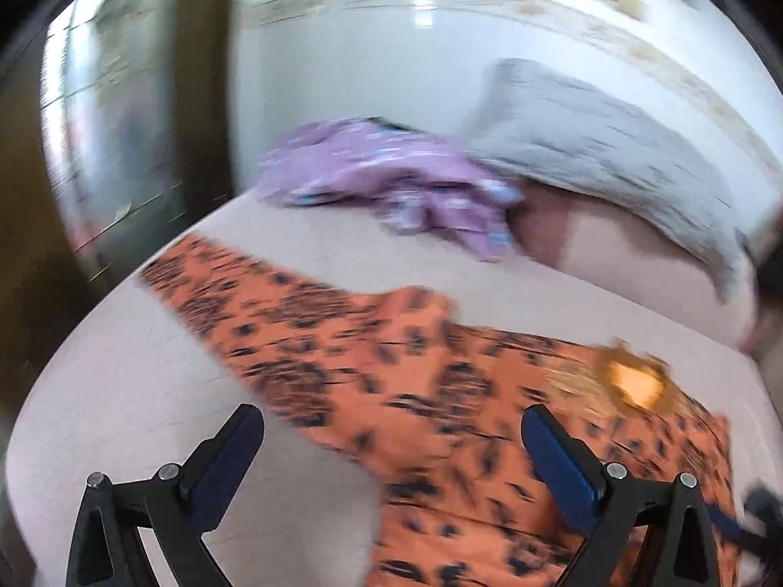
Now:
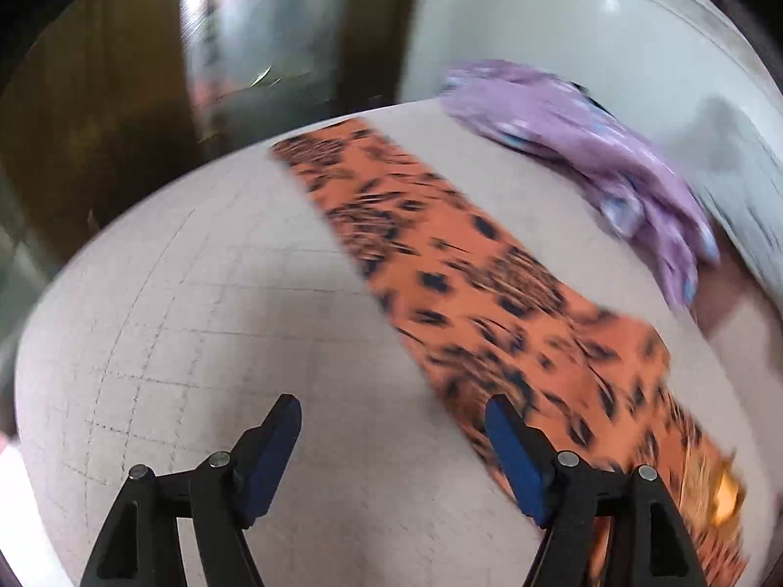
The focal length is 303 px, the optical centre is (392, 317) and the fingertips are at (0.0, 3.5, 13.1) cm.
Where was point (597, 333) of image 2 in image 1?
[377, 313]
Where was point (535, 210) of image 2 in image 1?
[331, 247]
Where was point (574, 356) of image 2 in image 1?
[361, 336]
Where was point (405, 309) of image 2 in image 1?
[226, 351]
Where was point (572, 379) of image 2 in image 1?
[359, 351]
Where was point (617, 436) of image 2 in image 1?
[404, 375]
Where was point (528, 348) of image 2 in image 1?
[318, 345]
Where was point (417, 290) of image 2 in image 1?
[233, 338]
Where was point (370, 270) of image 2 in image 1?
[205, 336]
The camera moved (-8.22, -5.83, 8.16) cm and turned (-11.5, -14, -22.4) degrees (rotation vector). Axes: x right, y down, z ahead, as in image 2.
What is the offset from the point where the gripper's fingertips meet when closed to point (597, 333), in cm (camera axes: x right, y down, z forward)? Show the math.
In image 1: (377, 313)
Lens distortion: too large to triangulate
Depth by eye ~ 18.0 cm
Right of the camera ~ 14.7 cm
Down from the camera ~ 1.2 cm
From the fingertips = (right, down, depth) - fingertips = (14.7, 1.2, 18.0) - (0.0, 3.5, 13.1) = (14.7, -2.3, 4.9) cm
Between the fingers? no
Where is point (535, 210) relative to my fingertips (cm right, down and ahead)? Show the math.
In image 1: (331, 247)
Lens distortion: too large to triangulate
Depth by eye ~ 25.4 cm
Right of the camera ~ 13.7 cm
Down from the camera ~ -10.3 cm
From the fingertips = (right, down, depth) - fingertips = (13.7, -10.3, 25.4) - (0.0, 3.5, 13.1) = (13.7, -13.8, 12.3) cm
Between the fingers? no
